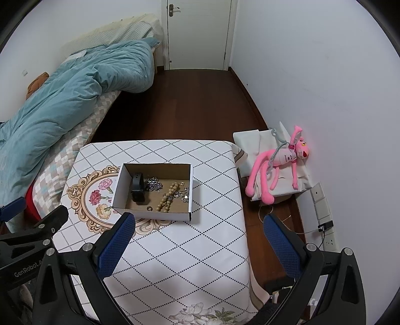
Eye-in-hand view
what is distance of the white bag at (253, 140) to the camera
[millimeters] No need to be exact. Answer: 834 millimeters
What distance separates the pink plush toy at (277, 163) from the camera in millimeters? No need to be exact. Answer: 736 millimeters
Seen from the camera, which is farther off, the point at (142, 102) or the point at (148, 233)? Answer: the point at (142, 102)
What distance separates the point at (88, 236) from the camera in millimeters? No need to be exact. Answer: 310 millimeters
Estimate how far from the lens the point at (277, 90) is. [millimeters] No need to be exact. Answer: 874 millimeters
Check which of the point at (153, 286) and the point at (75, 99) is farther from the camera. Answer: the point at (75, 99)
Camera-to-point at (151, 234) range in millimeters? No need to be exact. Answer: 335 millimeters
